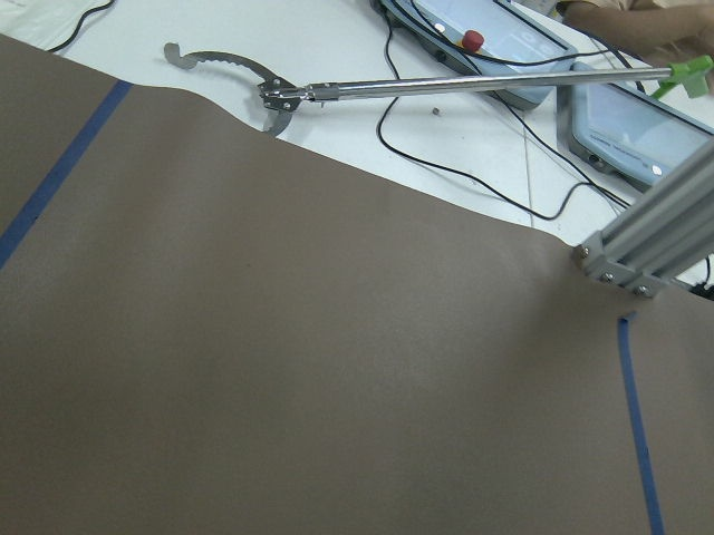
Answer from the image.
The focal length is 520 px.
Prompt: depth from camera for the surface at (683, 447)
Response: 35.2 centimetres.

Prompt: The aluminium post seen at (659, 241) — depth?
Response: 36.9 centimetres.

